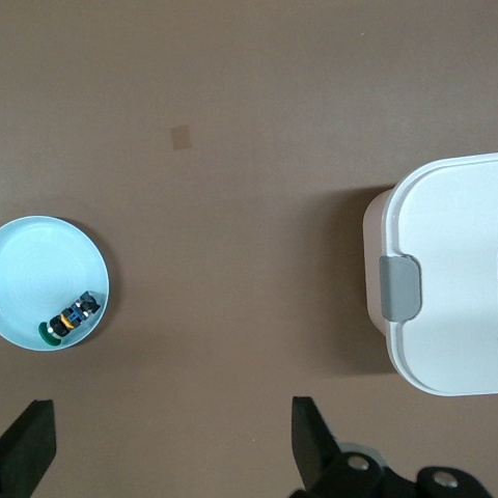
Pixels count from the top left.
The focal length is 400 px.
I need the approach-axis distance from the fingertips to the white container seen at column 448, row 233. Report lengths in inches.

8.8 in

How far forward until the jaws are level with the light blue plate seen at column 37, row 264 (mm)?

390 mm

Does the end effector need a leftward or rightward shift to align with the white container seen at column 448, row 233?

right

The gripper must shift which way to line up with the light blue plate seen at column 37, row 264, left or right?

left

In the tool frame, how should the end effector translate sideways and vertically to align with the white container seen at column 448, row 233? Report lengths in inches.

right by 9.7 in and up by 2.4 in

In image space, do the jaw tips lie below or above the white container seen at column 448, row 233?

below

